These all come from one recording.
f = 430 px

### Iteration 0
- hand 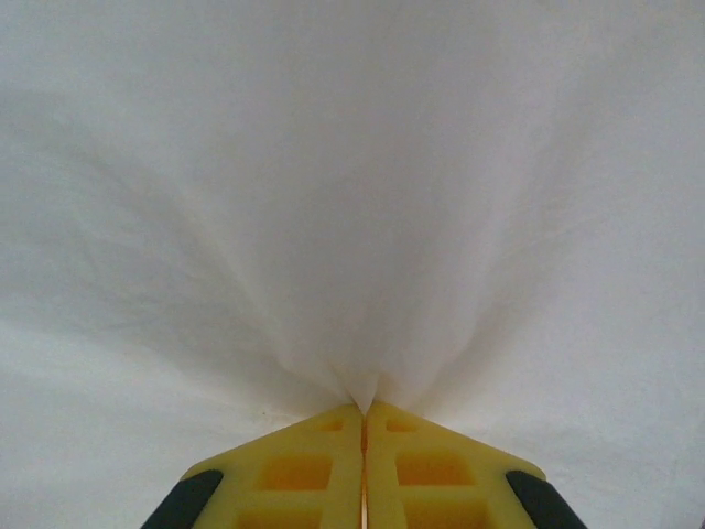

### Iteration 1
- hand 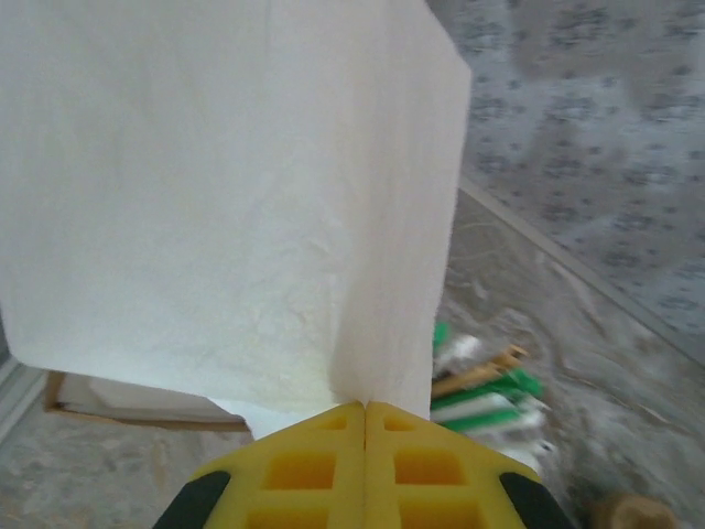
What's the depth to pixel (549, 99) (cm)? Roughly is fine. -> 44
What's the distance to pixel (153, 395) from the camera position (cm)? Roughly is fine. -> 38
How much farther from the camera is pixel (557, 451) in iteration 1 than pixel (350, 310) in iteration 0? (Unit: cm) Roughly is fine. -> 45
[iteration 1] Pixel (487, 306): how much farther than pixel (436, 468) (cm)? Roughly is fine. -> 48
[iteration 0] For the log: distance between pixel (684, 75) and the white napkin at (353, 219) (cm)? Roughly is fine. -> 6
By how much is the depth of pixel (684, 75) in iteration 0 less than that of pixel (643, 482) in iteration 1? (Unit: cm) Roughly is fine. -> 50
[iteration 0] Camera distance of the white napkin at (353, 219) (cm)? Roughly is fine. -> 8
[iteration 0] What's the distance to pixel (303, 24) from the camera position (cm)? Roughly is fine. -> 7
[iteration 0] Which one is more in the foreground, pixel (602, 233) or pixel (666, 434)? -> pixel (602, 233)
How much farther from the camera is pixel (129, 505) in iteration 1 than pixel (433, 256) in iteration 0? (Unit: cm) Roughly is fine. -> 30
